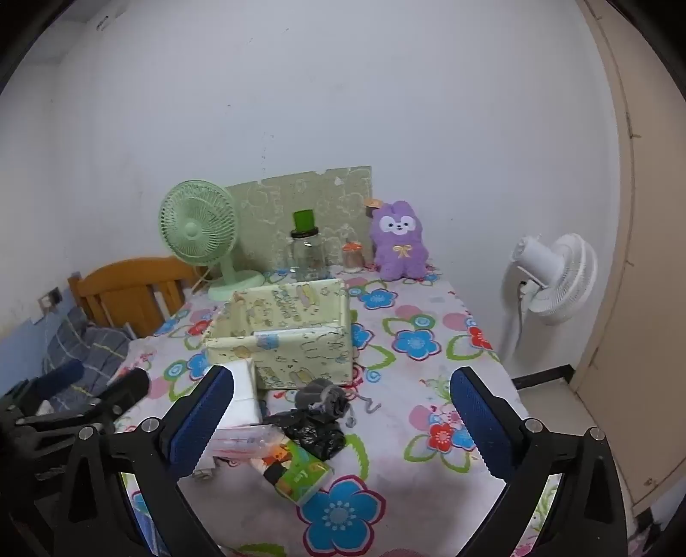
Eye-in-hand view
<question>Would you mind estimating how wide the purple plush rabbit @ (396, 227) is? A rough figure will do.</question>
<answer>117 mm</answer>
<question>How distant is the green desk fan @ (198, 219) from the purple plush rabbit @ (396, 227)? A rough figure will do.</question>
<answer>473 mm</answer>
<question>the depth at the purple plush rabbit @ (396, 227)? A rough figure will do.</question>
<answer>637 mm</answer>
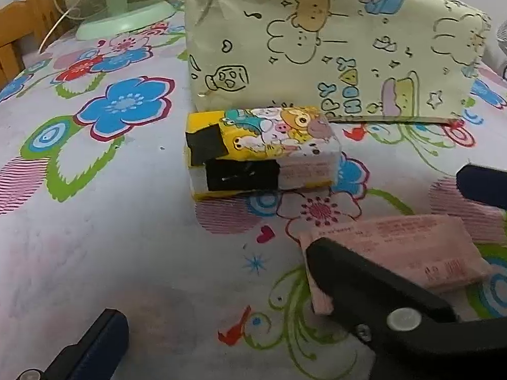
<question>How distant is the yellow cartoon-printed tissue pack @ (271, 148) from the cream cartoon-printed fabric box @ (352, 43)? A rough figure will do.</question>
<answer>82 mm</answer>
<question>the depth at the cream cartoon-printed fabric box @ (352, 43)? A rough figure will do.</question>
<answer>147 mm</answer>
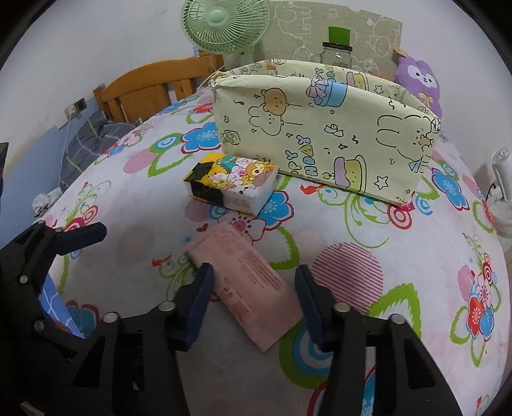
<question>the depth at the pink tissue pack @ (260, 299)? A rough figure will do.</question>
<answer>110 mm</answer>
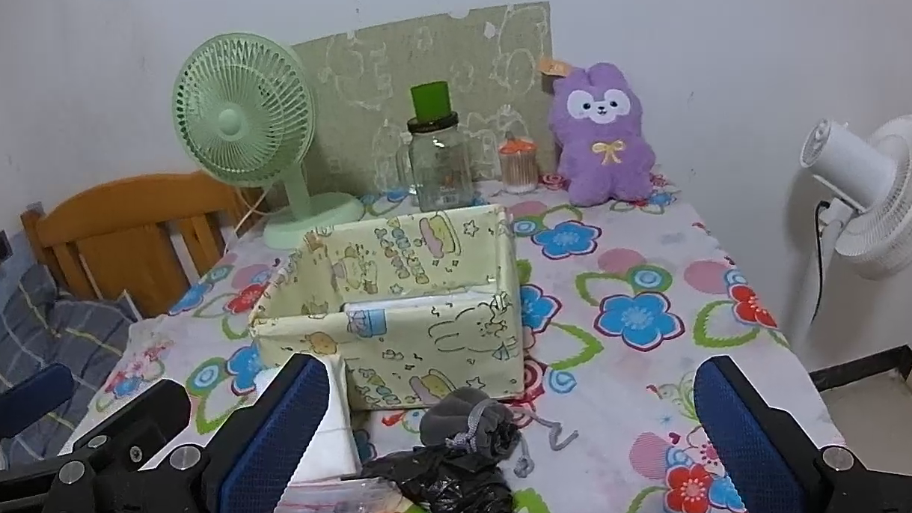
<question>the depth at the black plastic bag @ (461, 489)? A rough figure will do.</question>
<answer>235 mm</answer>
